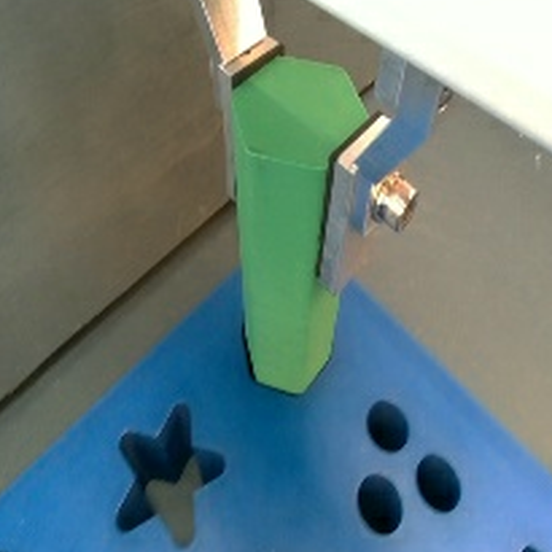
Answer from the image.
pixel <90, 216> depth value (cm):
25.1
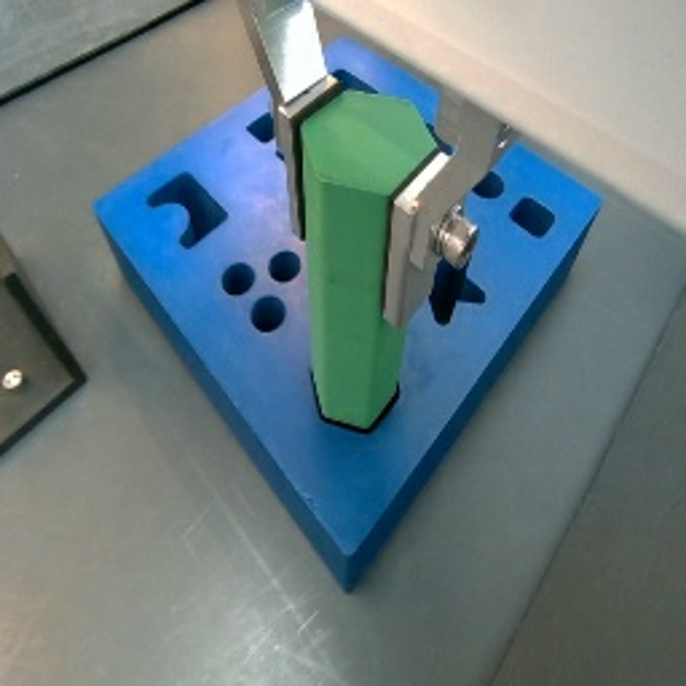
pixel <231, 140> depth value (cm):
28.6
